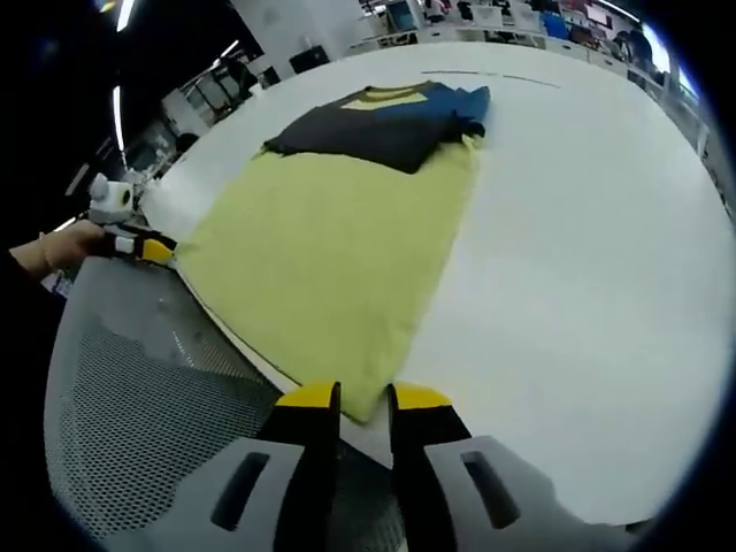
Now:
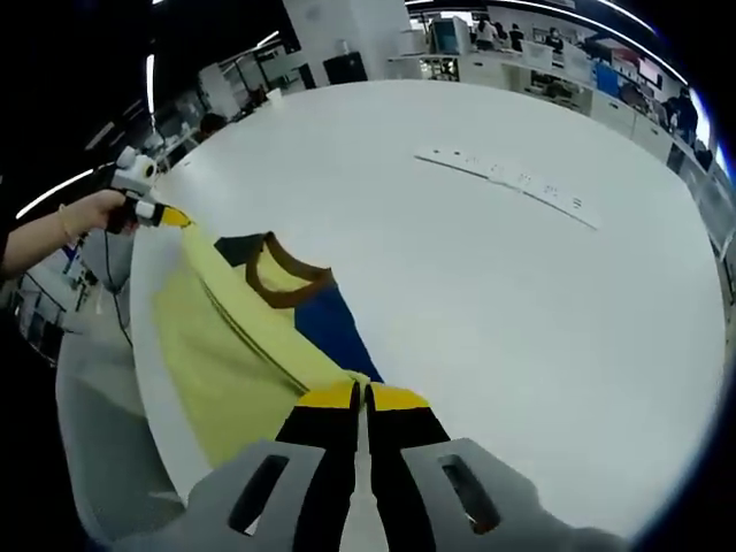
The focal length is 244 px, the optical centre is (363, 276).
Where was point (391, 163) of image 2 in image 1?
[406, 77]
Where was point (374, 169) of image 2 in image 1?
[395, 81]
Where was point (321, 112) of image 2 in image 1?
[318, 78]
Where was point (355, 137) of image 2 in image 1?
[366, 76]
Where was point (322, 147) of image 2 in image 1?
[340, 86]
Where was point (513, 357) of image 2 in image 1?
[541, 119]
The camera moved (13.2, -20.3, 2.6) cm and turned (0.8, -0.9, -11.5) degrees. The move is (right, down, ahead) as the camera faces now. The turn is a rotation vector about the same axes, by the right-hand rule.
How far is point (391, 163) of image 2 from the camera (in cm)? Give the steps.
Match in image 1: (406, 77)
Lens distortion: too large to triangulate
Depth by eye ≈ 35.2 cm
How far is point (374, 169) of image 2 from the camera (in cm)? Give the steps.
Match in image 1: (395, 81)
Lens distortion: too large to triangulate
Depth by eye ≈ 35.2 cm
